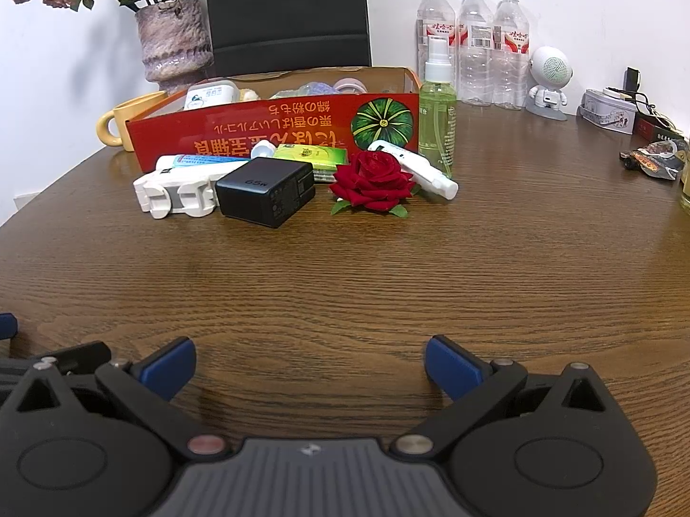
(1) one word, left or right: which side of the green spray bottle at [438, 114] is the black charger at [265, 193] on in the picture?
Solution: left
(2) Moving the black charger at [265, 193] horizontally to reach the rose at [372, 183]: right or left?
Solution: right
(3) To get the white holder at [174, 195] onto the green spray bottle at [438, 114], is the required image direction down or up?
Solution: up
(4) The black charger at [265, 193] won't move. To reach it, does the green spray bottle at [438, 114] go up or down in the image?
Solution: down
(5) So in this shot, is the red box at [274, 124] right or left of the green spray bottle at [438, 114]?
Solution: left
(6) The white holder at [174, 195] stays put; if you carried the green spray bottle at [438, 114] there, would you move it right or left across the image?
Solution: left
